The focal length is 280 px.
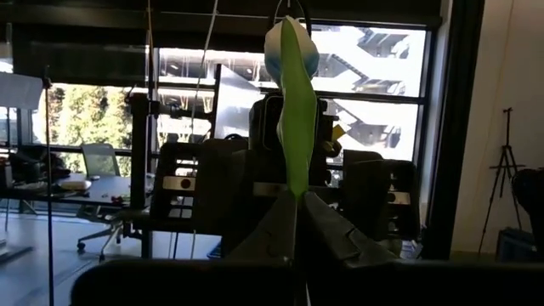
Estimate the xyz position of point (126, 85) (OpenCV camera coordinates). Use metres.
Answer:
(-1.806, -0.850, 3.328)

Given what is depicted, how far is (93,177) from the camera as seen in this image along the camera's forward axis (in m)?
2.584

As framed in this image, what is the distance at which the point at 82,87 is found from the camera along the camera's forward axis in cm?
334.7

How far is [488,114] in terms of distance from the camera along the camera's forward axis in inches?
118.22

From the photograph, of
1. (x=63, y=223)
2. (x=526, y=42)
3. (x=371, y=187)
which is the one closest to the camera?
(x=371, y=187)

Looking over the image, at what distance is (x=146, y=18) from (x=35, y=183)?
6.356 feet

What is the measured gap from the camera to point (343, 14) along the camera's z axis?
9.873 ft

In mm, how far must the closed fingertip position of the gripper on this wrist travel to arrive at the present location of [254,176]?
62

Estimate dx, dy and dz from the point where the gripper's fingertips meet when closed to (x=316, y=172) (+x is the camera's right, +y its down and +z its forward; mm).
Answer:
(23, -6, 106)

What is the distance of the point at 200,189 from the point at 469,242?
4.057 metres

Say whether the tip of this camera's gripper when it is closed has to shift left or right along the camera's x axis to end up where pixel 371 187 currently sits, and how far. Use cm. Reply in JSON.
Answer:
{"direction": "right", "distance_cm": 5.1}

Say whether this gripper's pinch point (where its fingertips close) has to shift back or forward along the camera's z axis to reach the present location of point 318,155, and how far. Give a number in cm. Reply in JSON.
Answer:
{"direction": "forward", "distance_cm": 10.8}

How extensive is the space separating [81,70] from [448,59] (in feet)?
13.099

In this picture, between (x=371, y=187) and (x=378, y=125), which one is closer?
(x=371, y=187)

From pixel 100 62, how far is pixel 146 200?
3077 mm

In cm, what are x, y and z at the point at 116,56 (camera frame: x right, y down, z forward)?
(-189.6, -118.6, 327.9)

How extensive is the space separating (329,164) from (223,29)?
3181mm

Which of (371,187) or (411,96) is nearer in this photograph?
(371,187)

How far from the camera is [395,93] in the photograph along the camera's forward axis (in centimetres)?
331.9

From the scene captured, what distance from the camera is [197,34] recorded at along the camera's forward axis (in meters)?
3.124

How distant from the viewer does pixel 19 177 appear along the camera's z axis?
204.2 cm

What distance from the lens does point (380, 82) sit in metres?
3.311

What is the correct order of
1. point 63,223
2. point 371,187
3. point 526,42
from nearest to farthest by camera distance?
point 371,187, point 526,42, point 63,223

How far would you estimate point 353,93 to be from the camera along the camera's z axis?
3.355m

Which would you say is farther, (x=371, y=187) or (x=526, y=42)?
(x=526, y=42)

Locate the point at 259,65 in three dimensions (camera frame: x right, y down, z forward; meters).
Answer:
(-0.173, -1.029, 3.170)

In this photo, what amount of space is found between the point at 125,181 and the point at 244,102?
77.82 inches
